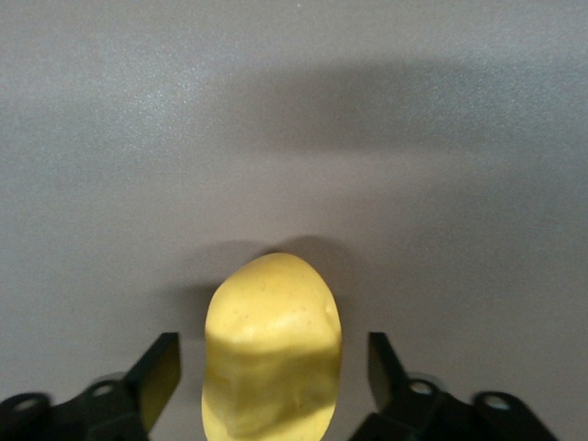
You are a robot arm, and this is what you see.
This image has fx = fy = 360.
The segment joining the potato at column 273, row 354 and the spot at pixel column 493, row 172 has a length of 11 centimeters.
Relative to the camera, the spot at pixel column 246, row 144 sits at a depth of 14 centimeters.
Relative to the potato at column 273, row 354, the spot at pixel column 141, row 328 is further back by 4 centimeters.
The scene depth at the spot at pixel column 153, row 151 is 14 centimeters.
The camera is separated from the spot at pixel column 249, row 33 by 13 centimeters.
